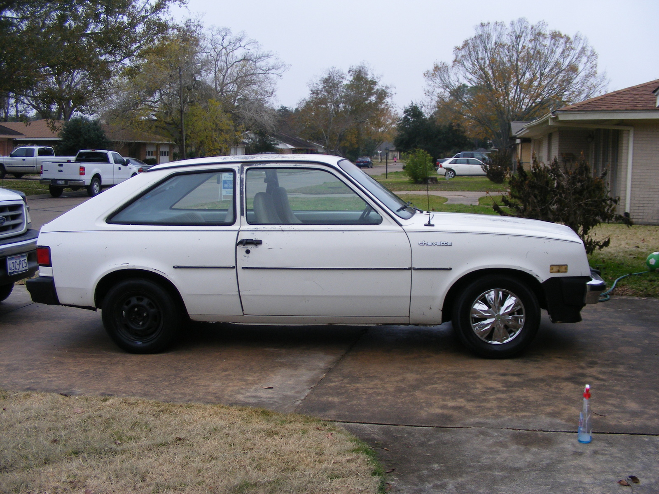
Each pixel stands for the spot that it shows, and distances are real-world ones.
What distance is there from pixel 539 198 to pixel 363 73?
63.7 m

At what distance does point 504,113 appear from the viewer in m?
50.5

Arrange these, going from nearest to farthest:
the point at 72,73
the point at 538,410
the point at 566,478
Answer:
the point at 566,478, the point at 538,410, the point at 72,73

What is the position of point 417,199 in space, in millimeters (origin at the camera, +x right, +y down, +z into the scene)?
(2918, -1572, 20625)

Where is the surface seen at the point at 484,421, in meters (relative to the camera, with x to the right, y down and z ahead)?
(0.98, 1.10, 3.91)

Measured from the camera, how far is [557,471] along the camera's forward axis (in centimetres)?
328

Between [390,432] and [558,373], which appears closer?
[390,432]

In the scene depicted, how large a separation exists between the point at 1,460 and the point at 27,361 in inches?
77.5

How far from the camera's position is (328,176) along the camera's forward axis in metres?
5.17

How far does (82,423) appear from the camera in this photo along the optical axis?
3.86 meters

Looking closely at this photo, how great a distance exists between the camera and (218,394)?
4398mm

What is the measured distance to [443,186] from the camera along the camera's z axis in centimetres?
2961

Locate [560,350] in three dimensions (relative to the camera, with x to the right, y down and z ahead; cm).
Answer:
(198, 89, 531)

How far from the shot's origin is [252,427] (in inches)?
149

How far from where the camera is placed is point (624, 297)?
23.6 ft

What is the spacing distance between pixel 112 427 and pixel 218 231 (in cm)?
182

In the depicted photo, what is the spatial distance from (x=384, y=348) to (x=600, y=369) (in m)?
1.76

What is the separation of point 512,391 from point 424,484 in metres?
1.47

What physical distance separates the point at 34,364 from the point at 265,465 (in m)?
2.76

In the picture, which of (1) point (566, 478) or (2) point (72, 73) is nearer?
(1) point (566, 478)

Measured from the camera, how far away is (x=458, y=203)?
63.2ft

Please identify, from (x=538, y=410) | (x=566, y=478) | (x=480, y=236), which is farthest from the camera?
(x=480, y=236)

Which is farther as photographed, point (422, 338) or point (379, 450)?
point (422, 338)
